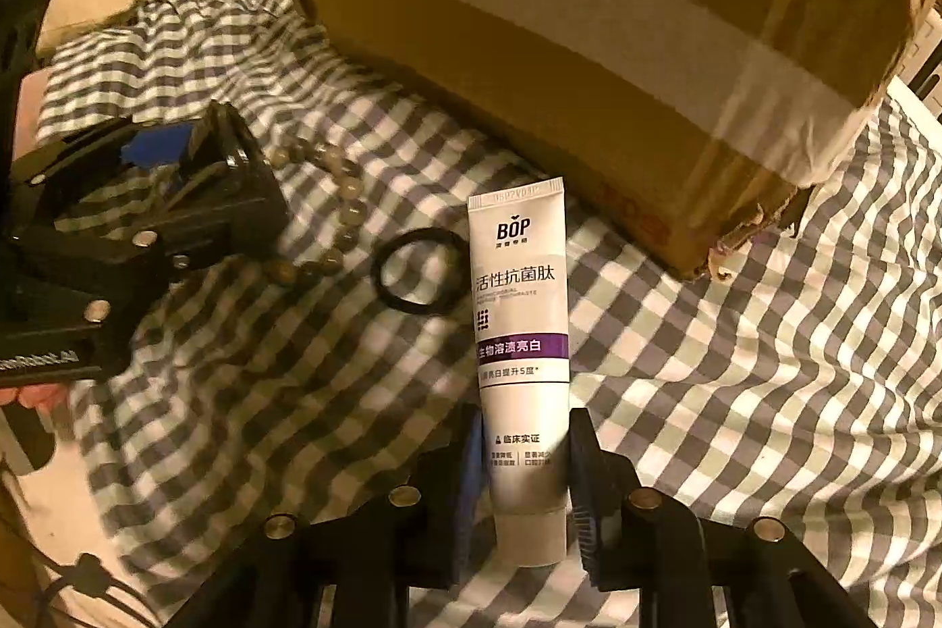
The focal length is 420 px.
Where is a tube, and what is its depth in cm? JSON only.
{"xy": [520, 331], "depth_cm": 11.4}
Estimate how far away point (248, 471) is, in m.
0.134
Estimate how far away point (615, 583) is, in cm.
6.1
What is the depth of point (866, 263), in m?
0.144
